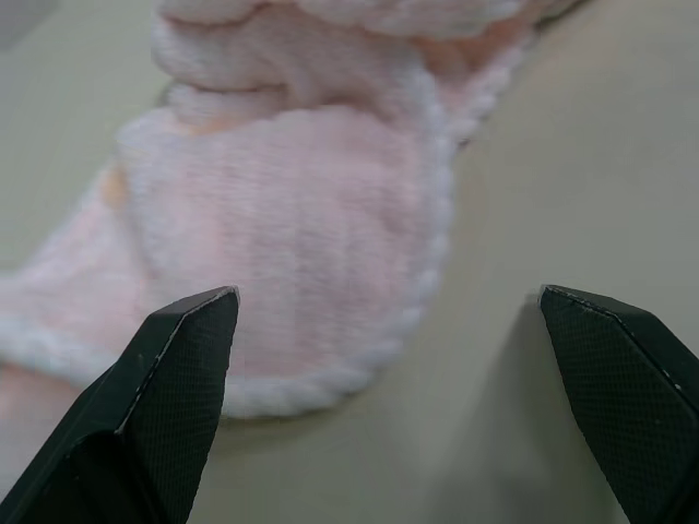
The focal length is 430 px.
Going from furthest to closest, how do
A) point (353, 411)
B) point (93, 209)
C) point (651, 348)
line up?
point (93, 209) → point (353, 411) → point (651, 348)

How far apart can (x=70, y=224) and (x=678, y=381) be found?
0.546 feet

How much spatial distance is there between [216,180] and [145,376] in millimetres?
78

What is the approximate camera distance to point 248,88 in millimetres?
143

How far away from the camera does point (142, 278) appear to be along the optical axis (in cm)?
12.2

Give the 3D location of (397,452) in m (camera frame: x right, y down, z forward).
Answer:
(0.010, 0.040, 0.091)

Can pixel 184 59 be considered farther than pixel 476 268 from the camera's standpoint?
Yes

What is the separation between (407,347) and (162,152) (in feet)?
0.335

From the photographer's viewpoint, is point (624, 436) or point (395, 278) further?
point (395, 278)

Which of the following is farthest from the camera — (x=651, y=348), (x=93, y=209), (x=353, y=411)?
(x=93, y=209)

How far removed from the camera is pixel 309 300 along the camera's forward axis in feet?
0.343

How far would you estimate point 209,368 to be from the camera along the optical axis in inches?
3.25

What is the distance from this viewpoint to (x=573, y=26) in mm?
129

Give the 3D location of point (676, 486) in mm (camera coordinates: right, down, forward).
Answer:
(47, 32, 62)

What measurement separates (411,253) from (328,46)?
65 millimetres

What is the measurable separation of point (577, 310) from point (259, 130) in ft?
0.328

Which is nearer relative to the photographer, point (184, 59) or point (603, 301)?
point (603, 301)

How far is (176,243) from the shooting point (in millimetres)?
121

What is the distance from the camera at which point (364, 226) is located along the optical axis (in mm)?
109

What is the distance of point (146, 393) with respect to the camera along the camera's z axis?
0.060 metres

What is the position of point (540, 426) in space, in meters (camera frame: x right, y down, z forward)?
(0.040, 0.035, 0.090)

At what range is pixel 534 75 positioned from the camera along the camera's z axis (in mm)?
124

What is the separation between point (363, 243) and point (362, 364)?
1.14 inches
